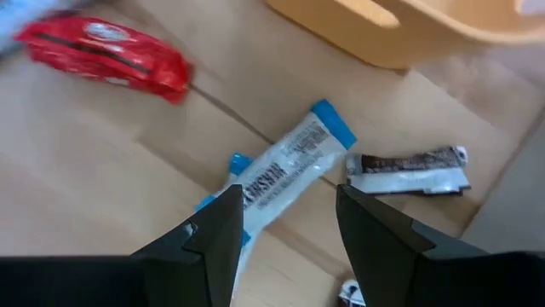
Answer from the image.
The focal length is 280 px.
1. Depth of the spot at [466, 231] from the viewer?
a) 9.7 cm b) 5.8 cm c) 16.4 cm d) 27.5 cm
c)
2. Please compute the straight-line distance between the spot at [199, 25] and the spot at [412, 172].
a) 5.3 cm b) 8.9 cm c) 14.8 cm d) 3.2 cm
c)
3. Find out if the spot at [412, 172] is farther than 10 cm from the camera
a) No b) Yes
b)
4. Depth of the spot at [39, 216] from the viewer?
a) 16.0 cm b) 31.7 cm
a)
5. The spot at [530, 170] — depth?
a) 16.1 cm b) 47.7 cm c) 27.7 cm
a)
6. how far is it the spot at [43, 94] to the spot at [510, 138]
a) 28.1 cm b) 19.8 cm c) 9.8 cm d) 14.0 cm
a)
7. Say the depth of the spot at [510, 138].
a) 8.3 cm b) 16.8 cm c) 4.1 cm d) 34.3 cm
b)
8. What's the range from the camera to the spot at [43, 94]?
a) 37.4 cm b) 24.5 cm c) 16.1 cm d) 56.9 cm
c)
